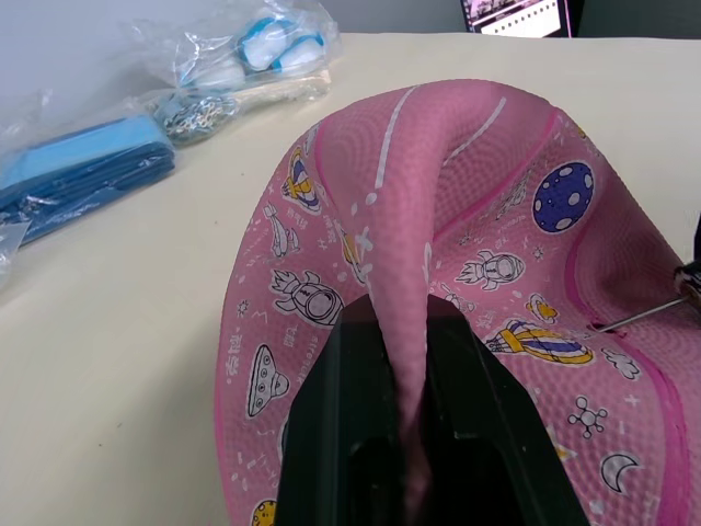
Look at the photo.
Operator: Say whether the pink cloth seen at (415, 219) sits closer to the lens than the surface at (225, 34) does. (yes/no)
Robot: Yes.
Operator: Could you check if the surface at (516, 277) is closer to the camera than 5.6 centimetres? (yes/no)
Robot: No.
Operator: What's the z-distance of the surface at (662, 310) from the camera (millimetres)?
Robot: 119 millimetres.
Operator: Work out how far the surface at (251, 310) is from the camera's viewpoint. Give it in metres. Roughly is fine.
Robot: 0.12 metres.
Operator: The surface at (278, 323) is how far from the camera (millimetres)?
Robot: 116 millimetres.
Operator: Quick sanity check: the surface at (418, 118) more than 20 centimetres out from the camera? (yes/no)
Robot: No.
